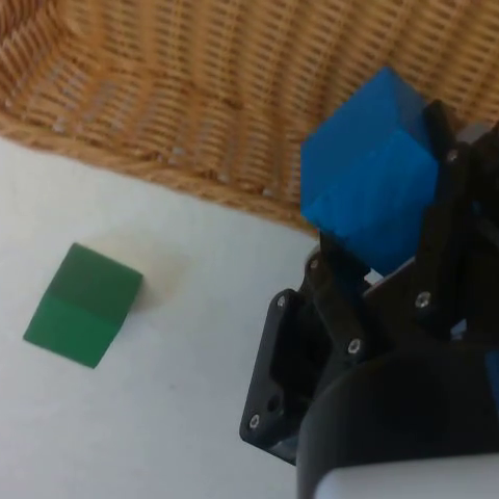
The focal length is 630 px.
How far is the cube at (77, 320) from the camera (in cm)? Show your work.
True size ≈ 6.8 cm
Endpoints: (61, 355), (107, 258)
Apparent size = sqrt((107 - 61)^2 + (355 - 258)^2) = 107 px
Distance = focal length * true size / apparent size = 630 * 6.8 / 107 = 40.0 cm
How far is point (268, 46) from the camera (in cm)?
31.1
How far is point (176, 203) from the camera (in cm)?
39.1
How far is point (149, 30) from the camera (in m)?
0.309
